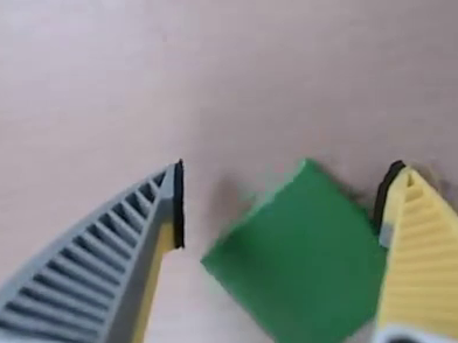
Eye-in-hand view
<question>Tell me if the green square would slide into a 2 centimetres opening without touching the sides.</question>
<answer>no</answer>
